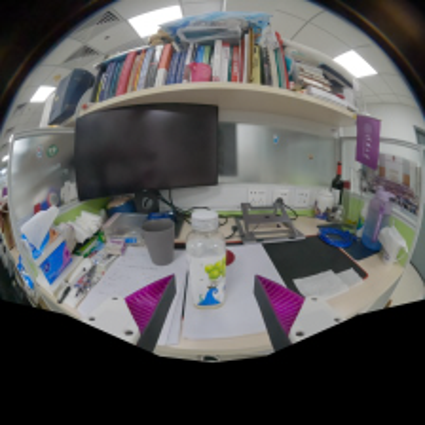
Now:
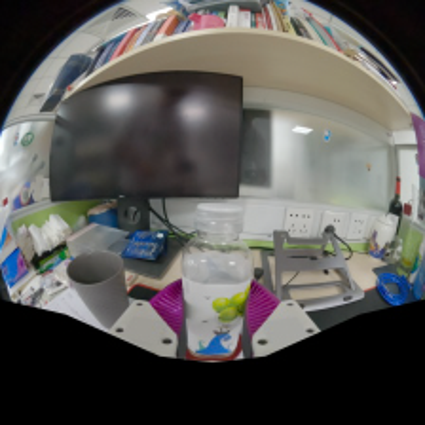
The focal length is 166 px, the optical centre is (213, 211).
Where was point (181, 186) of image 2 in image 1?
[182, 180]
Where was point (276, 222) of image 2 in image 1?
[242, 198]
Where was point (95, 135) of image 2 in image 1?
[117, 149]
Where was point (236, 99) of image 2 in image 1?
[213, 122]
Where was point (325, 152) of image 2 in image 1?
[274, 149]
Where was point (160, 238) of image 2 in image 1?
[171, 215]
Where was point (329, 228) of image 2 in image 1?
[278, 200]
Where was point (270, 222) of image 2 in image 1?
[238, 198]
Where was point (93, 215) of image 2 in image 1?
[115, 207]
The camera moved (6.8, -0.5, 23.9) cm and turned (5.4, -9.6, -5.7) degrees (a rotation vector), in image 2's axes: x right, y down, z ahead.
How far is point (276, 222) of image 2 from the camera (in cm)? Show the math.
Same point in image 1: (242, 198)
Lens distortion: small
Corrected for the turn = (242, 198) rotated by (-5.4, 9.6, 5.7) degrees = (272, 218)
Disparity in x = 272 − 276 = -4 px, too small to triangulate
Depth by eye ≈ 43.4 cm
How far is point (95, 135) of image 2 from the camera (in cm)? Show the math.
Same point in image 1: (117, 149)
Lens distortion: too large to triangulate
Depth by eye ≈ 30.1 cm
